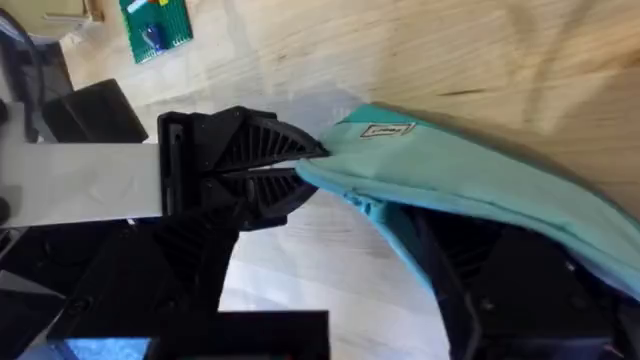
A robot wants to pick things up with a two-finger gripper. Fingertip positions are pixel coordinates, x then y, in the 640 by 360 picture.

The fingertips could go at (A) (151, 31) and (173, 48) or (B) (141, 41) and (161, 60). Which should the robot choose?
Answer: A

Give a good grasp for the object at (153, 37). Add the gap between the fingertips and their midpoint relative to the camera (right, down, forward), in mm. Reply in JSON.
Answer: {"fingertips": [[154, 20], [168, 58]], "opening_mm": 53, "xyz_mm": [-209, -174, 470]}

